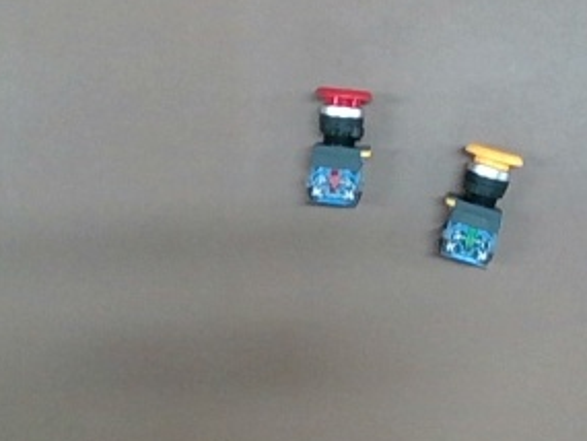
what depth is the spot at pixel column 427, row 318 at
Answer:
approximately 55 cm
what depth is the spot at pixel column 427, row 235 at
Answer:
approximately 55 cm
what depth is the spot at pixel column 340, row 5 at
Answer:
approximately 54 cm
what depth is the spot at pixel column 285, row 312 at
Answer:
approximately 57 cm
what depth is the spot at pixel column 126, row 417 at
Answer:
approximately 59 cm
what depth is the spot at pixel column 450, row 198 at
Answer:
approximately 54 cm
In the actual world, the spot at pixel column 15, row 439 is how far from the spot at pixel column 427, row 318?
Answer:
approximately 32 cm
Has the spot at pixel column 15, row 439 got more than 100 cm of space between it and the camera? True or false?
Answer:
false
